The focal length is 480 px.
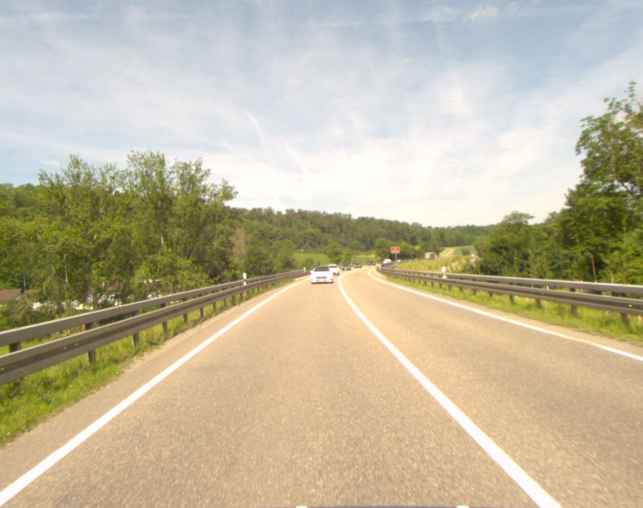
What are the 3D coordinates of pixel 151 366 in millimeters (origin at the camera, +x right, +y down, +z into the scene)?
(-3001, 1982, 8152)

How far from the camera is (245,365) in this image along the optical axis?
800 cm

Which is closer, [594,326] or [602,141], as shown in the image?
[594,326]

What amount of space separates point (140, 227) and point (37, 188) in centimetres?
1251

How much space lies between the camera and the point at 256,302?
21.2 metres

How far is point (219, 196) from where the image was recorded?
64270 millimetres

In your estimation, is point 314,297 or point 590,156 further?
point 590,156

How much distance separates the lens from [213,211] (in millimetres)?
64102

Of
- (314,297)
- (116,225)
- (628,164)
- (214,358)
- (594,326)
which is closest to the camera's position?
(214,358)

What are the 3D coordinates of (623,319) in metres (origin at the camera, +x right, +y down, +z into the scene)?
(5.89, 1.31, 9.60)

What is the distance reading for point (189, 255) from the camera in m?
63.2

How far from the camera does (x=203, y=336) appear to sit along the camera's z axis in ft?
37.6

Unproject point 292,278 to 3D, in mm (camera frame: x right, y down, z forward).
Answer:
(-3037, 2405, 45861)

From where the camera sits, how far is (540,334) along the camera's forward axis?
34.9 feet

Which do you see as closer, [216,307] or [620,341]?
[620,341]

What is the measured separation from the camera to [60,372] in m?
6.05

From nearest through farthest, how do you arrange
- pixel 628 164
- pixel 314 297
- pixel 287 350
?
pixel 287 350, pixel 314 297, pixel 628 164

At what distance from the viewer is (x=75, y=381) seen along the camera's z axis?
685 centimetres

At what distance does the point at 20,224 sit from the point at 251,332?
53.4m

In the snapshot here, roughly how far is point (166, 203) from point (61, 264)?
47.8 ft

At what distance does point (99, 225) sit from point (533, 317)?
174ft

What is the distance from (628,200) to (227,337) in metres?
45.2

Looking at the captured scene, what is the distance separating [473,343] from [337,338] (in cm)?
293
